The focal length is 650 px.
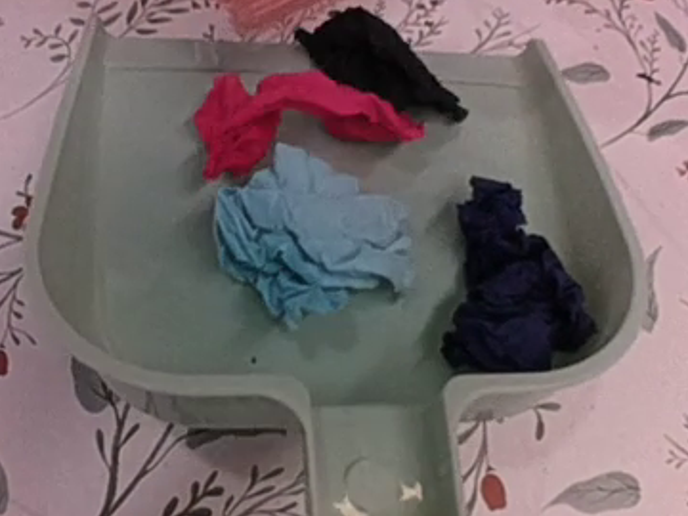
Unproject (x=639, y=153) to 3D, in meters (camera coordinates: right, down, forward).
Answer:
(0.109, -0.039, 0.222)

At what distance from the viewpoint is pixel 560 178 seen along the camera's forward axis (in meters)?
0.172

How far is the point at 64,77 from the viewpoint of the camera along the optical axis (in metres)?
0.219

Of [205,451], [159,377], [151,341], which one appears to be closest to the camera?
[159,377]

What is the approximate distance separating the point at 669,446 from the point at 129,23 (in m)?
0.241

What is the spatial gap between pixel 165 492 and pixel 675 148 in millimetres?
214

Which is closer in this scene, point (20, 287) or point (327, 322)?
point (327, 322)

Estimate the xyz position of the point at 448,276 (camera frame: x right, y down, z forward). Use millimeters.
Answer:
(26, 4, 159)

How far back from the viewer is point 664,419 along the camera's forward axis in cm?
18.2

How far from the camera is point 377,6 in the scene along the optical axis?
0.795 ft

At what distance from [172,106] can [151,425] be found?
8.9 centimetres

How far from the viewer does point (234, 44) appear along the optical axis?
0.188m

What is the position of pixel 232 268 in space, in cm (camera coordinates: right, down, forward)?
(-2.6, 0.2, 15.1)

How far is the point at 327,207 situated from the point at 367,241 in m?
0.012

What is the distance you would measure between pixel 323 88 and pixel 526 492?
4.85 inches

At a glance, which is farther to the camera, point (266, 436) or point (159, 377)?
point (266, 436)

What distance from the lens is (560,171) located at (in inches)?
6.79

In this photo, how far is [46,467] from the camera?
0.163 m

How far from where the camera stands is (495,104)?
0.189 meters

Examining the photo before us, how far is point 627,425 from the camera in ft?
0.590

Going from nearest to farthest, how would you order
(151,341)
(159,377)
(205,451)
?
(159,377) < (151,341) < (205,451)

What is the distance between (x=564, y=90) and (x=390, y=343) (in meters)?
0.090
